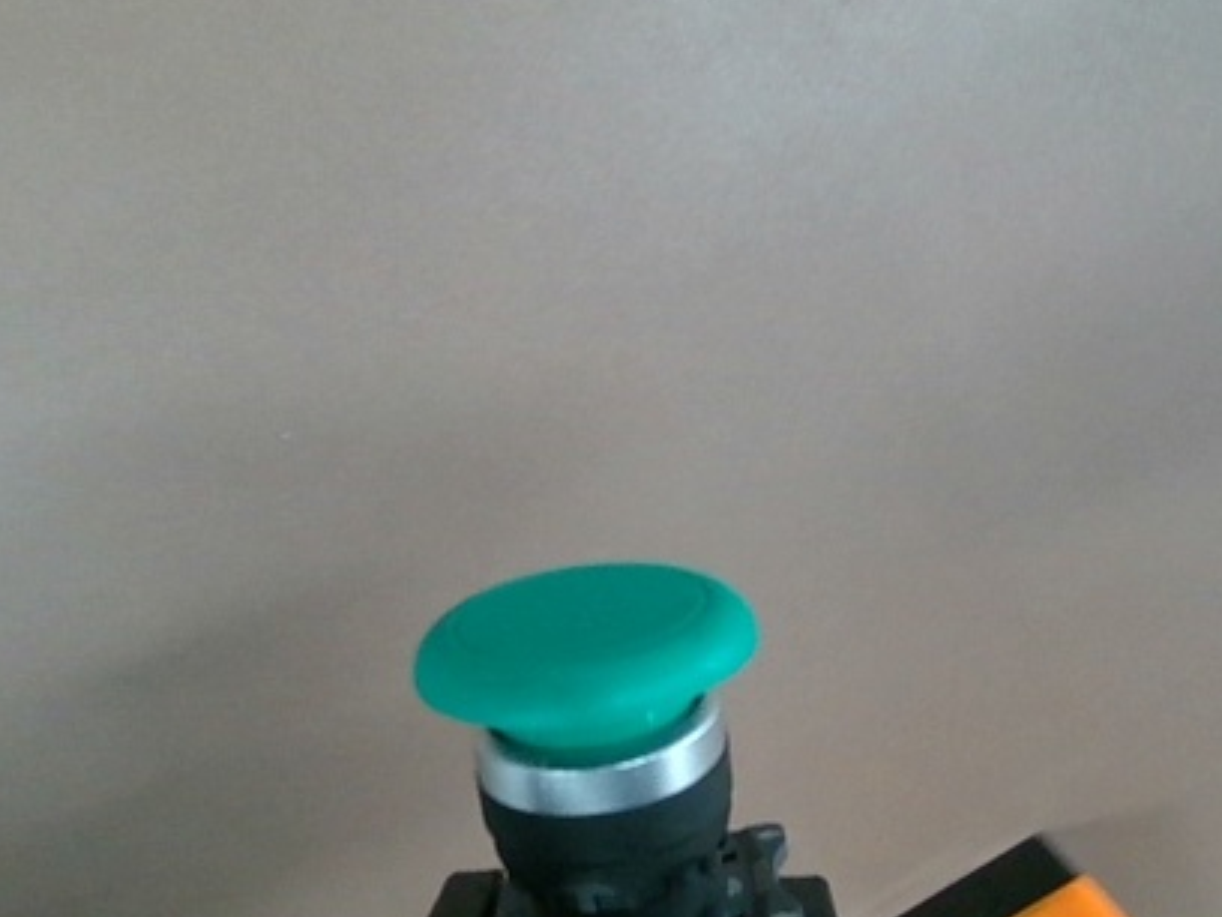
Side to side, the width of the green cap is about 4cm.
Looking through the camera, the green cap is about 13cm away.
